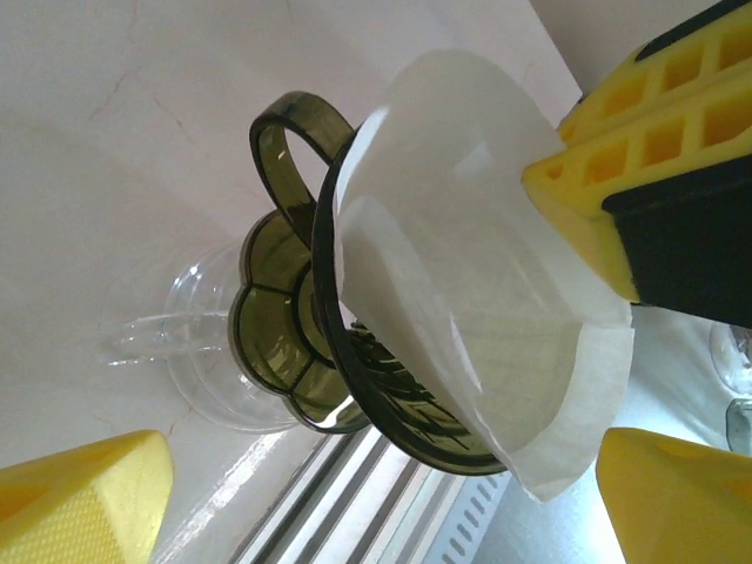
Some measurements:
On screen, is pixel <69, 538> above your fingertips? No.
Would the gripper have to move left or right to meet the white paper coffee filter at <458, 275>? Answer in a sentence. Compared with the jaws, the white paper coffee filter at <458, 275> is off to the right.
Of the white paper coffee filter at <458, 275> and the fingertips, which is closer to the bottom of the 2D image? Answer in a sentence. The fingertips are closer to the bottom edge than the white paper coffee filter at <458, 275>.
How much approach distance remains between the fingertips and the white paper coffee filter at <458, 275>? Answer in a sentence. Along the tool axis, the white paper coffee filter at <458, 275> sits beyond the tool tip by 4.4 cm.
